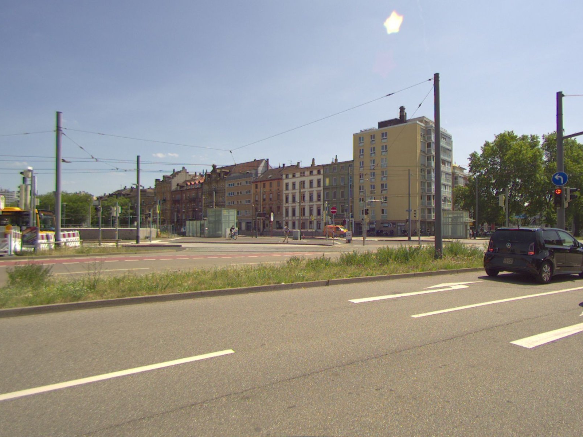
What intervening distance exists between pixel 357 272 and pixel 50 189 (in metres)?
17.7

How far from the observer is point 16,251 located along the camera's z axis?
16.1m

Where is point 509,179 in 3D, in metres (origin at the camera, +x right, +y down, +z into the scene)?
(43.11, -7.39, 68.66)

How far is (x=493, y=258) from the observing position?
957 cm

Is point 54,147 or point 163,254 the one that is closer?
point 163,254

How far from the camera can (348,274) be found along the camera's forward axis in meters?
9.17

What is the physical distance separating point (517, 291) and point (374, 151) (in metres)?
74.3

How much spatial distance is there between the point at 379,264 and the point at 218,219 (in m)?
45.1

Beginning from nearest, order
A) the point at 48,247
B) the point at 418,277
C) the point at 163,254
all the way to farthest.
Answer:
the point at 418,277, the point at 163,254, the point at 48,247

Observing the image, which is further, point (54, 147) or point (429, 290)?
point (54, 147)

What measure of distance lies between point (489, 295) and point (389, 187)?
7149cm

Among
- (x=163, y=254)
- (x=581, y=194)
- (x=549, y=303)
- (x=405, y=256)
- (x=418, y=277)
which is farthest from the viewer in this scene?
(x=581, y=194)

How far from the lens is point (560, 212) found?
6481cm

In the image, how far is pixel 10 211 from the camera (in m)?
33.1

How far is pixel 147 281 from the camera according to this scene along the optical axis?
289 inches

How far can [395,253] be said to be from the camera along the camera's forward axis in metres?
13.2

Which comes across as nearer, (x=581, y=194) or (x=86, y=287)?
(x=86, y=287)

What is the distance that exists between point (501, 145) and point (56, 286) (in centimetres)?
7825

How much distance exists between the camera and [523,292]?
24.7 ft

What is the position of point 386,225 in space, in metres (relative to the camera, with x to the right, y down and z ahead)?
(20.59, 1.50, 76.63)

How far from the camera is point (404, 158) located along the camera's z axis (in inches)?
2911

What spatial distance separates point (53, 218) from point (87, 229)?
2625cm

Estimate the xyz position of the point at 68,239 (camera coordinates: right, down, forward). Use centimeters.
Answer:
(-1250, 114, 2089)
